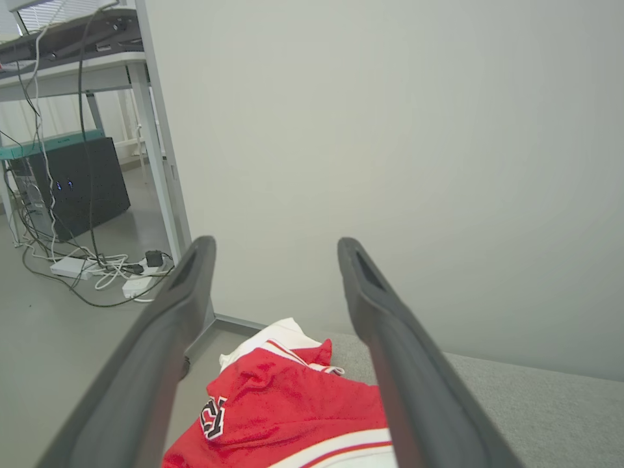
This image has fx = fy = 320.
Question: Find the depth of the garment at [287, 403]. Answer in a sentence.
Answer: I'd say 27.3 cm.

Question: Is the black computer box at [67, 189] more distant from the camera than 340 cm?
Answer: Nope

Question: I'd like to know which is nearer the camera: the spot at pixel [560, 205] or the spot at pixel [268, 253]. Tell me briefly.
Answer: Should be the spot at pixel [560, 205].

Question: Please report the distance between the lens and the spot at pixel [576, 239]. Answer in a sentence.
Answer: It's about 53.5 cm away.

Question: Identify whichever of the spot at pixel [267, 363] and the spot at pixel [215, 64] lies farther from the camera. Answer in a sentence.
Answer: The more distant is the spot at pixel [215, 64].

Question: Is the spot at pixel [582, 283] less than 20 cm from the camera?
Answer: Nope

